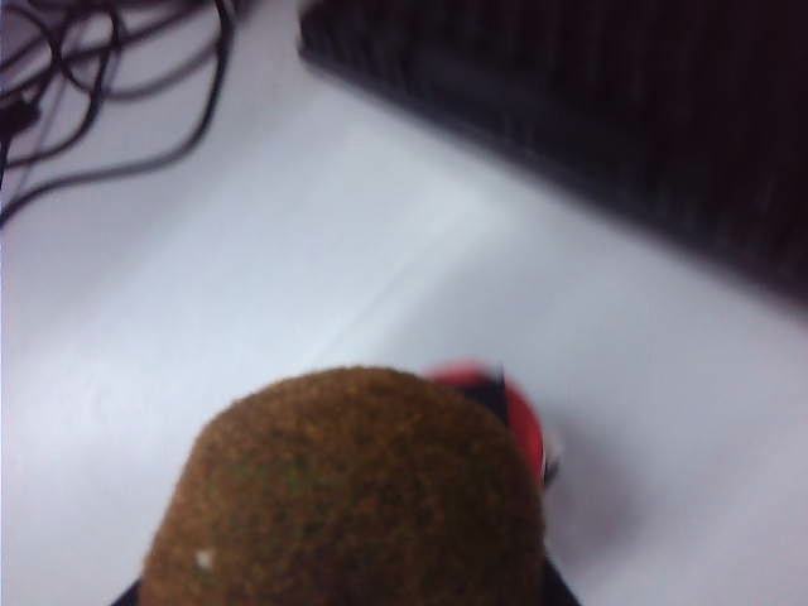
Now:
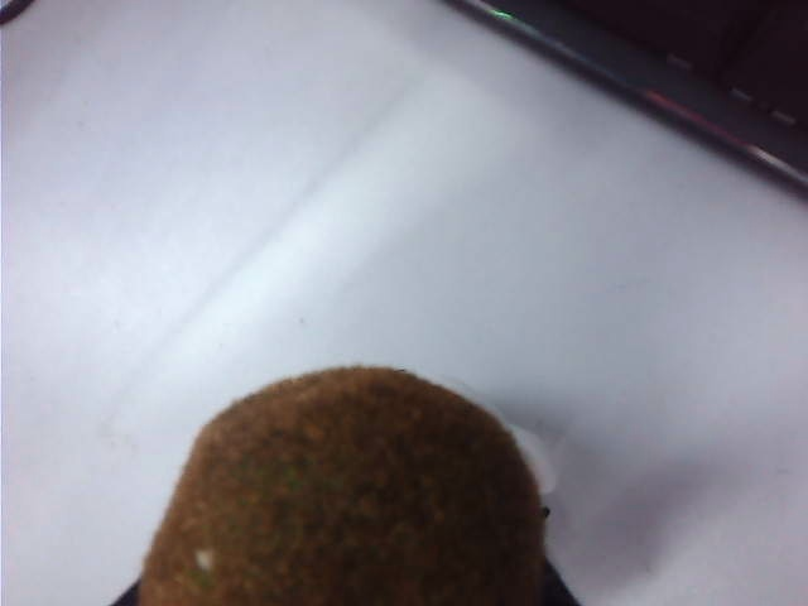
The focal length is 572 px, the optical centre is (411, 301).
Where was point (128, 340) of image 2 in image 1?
[240, 376]
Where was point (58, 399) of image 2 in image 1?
[181, 422]
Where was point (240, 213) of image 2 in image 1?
[330, 287]
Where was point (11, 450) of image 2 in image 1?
[136, 463]
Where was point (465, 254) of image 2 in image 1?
[489, 311]
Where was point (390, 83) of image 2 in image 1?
[437, 204]
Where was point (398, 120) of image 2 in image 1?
[442, 227]
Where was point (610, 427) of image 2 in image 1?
[595, 425]
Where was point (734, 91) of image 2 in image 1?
[653, 205]
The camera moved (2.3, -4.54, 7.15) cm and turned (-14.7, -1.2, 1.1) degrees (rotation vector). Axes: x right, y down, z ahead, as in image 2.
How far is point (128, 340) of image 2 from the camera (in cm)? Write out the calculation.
In image 1: (240, 376)
Lens distortion: small
With the camera's turn undone = (240, 376) rotated by (14.7, 1.2, -1.1) degrees = (253, 232)
Shift in x = 253 - 128 = 125 px
Pixels from centre = 253 - 411 = -158 px
Depth = (focal length × move right - pixels from centre × move ahead) / shift = (572 × 2.3 - (-158) × 7.15) / 125 = (1315.6 - (-1129.7)) / 125 = 2445.3 / 125 = 19.6 cm
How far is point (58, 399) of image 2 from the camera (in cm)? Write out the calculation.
In image 1: (181, 422)
Lens distortion: small
With the camera's turn undone = (181, 422) rotated by (14.7, 1.2, -1.1) degrees = (200, 277)
Shift in x = 200 - 58 = 142 px
Pixels from centre = 200 - 411 = -211 px
Depth = (focal length × move right - pixels from centre × move ahead) / shift = (572 × 2.3 - (-211) × 7.15) / 142 = (1315.6 - (-1508.65)) / 142 = 2824.25 / 142 = 19.9 cm
